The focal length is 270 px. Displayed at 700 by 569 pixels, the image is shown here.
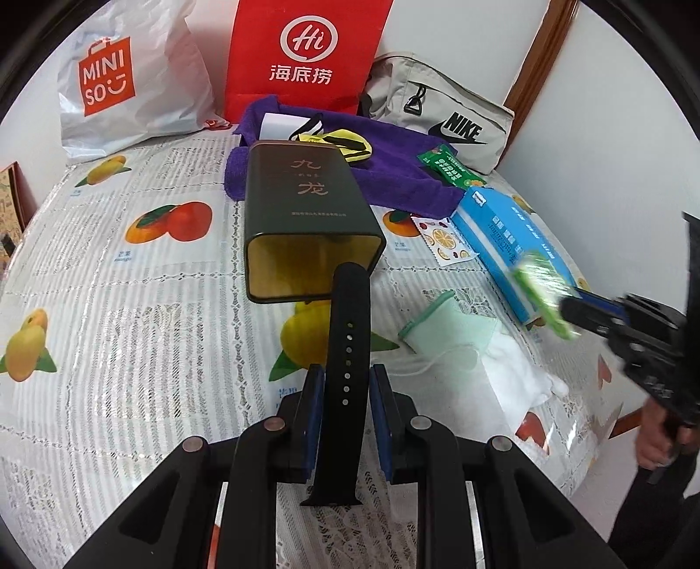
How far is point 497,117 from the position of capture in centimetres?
40.8

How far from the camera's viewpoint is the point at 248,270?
5.67 inches

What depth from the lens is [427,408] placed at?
0.158m

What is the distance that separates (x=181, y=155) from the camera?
250 mm

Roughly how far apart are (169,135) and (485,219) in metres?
0.426

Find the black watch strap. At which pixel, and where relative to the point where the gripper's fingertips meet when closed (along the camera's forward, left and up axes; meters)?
(348,350), offset (-0.004, -0.002, 0.013)

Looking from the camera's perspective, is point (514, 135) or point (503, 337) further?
point (514, 135)

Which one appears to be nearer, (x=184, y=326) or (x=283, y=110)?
(x=184, y=326)

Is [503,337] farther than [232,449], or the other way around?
[503,337]

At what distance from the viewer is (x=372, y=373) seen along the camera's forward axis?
11.4cm

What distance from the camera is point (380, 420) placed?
0.087 meters

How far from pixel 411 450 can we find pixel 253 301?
5.33 inches

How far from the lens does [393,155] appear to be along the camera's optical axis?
35.2 centimetres

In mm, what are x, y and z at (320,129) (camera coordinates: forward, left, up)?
(287, 31, 220)

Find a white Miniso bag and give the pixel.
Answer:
(131,79)

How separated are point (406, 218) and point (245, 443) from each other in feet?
0.871

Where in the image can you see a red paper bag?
[306, 53]

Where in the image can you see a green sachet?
(451, 166)

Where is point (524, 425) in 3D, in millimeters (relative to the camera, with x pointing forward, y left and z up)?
(169, -148, -100)

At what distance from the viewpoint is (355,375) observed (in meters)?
0.118

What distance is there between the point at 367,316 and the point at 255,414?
3.17 inches
